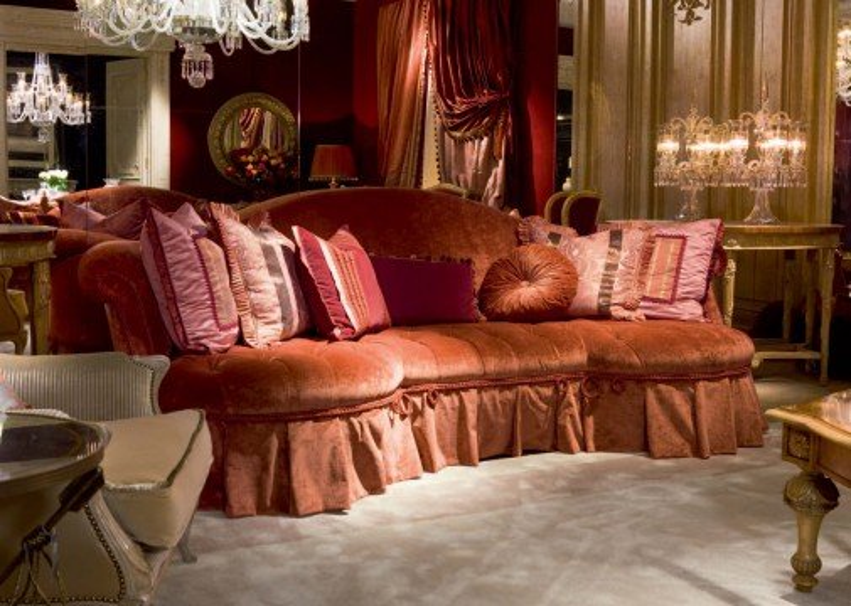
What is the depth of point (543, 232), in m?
4.773
